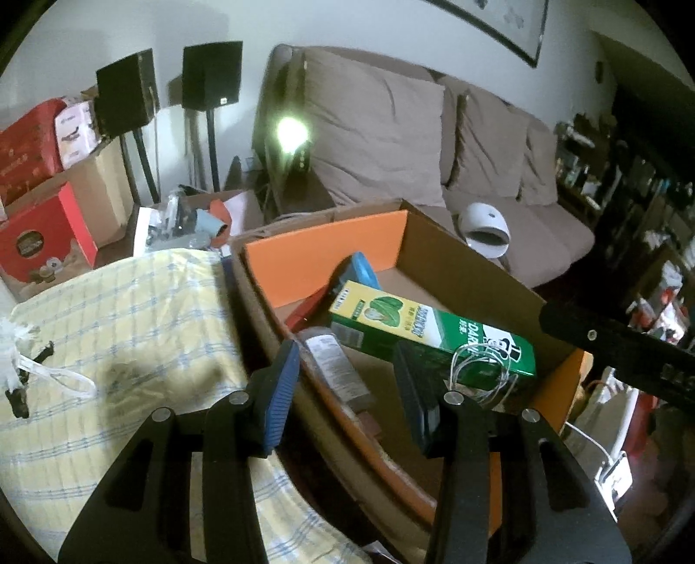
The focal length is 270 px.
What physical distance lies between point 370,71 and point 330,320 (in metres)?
0.832

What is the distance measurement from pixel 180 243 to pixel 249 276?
0.382 metres

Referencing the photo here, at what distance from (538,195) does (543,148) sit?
30.8 cm

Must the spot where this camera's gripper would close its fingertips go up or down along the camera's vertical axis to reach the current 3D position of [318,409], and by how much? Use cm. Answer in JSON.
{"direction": "down", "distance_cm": 4.5}

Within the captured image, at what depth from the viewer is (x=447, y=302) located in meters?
0.353

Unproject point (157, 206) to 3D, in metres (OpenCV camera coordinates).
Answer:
(-0.498, -0.195, 0.569)

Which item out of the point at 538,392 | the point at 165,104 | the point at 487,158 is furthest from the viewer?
the point at 487,158

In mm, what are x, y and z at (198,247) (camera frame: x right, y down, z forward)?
(-296, -65, 482)

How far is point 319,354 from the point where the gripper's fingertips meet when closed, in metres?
0.102

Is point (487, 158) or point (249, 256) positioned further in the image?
point (487, 158)

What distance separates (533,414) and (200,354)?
0.255 metres

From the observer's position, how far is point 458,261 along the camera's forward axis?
0.326 meters

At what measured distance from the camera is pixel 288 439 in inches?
8.86

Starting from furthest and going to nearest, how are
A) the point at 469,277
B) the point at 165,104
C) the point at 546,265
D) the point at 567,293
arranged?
the point at 567,293, the point at 546,265, the point at 165,104, the point at 469,277

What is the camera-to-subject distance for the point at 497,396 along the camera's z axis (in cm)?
23.1

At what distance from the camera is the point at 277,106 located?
780 millimetres

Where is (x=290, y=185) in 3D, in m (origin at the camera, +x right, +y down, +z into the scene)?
(-0.113, -0.196, 0.523)

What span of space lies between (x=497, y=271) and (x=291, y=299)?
0.249m

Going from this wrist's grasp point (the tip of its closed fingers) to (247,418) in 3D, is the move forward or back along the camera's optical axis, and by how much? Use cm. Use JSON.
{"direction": "back", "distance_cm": 6.2}

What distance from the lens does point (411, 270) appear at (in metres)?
0.395

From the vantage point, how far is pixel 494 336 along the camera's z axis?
0.255 metres

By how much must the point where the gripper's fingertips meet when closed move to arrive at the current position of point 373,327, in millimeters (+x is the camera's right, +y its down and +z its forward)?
(27, 11, 123)

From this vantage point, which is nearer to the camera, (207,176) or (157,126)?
(157,126)

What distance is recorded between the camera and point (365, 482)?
134 millimetres

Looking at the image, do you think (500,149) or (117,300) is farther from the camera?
(500,149)

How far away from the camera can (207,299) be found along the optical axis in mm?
271

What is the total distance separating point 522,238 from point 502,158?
1.433 ft
